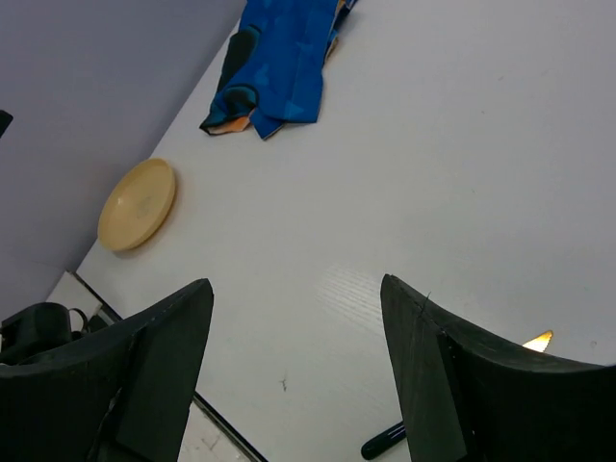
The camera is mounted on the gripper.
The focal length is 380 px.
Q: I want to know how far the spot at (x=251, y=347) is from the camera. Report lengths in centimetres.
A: 46.2 centimetres
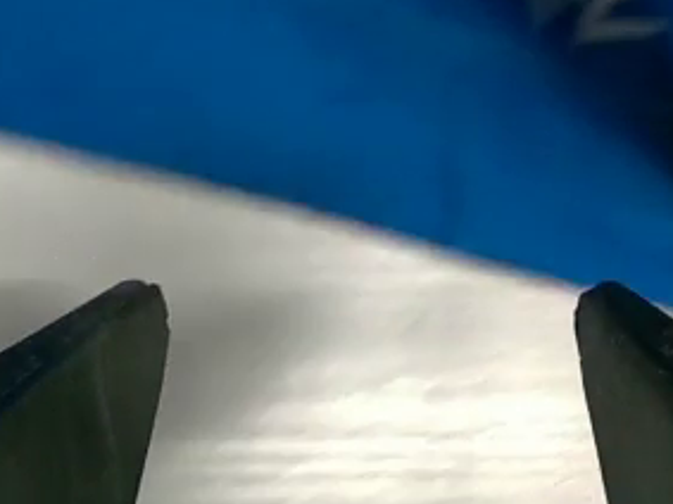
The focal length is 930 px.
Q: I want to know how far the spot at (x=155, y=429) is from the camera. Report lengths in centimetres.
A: 18.3 centimetres
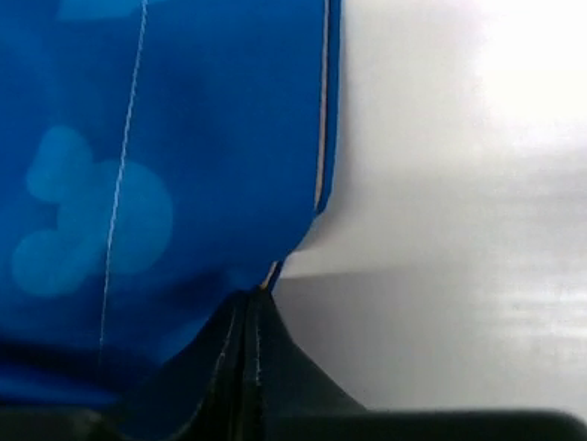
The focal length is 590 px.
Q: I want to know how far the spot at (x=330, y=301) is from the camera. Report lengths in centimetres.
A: 14.7 centimetres
